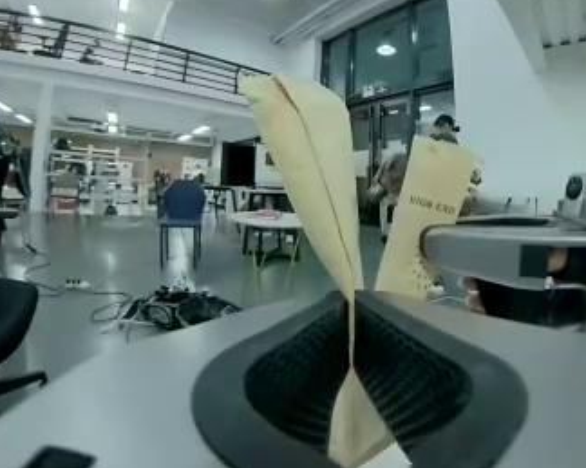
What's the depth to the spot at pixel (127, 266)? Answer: The spot at pixel (127, 266) sits about 2.531 metres away.
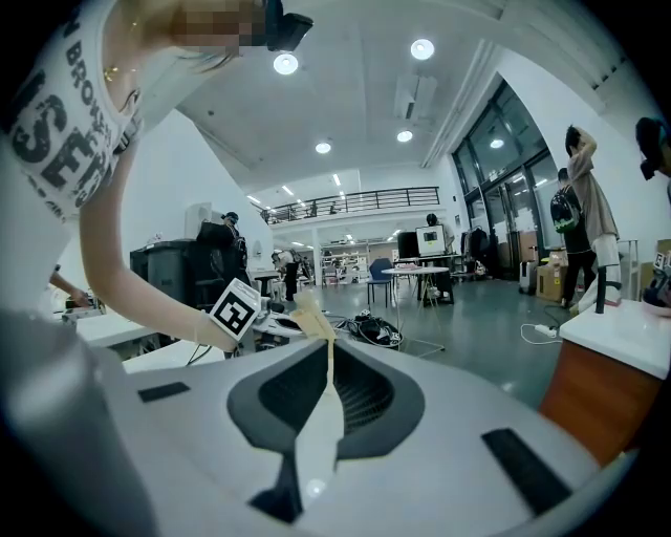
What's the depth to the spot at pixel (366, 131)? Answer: The spot at pixel (366, 131) sits about 4.786 metres away.
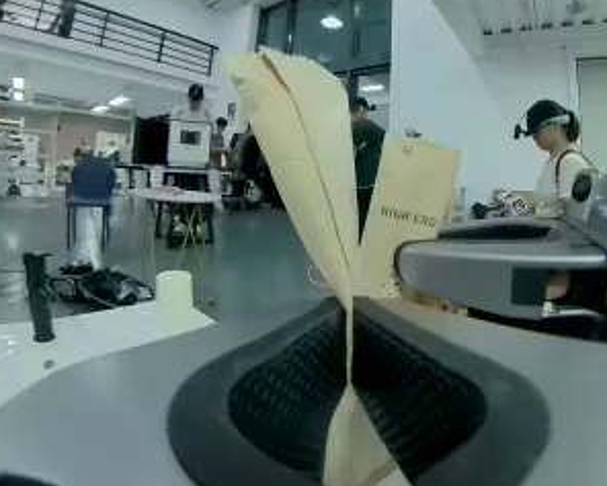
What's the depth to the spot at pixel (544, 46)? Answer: The spot at pixel (544, 46) sits about 2.421 metres away.
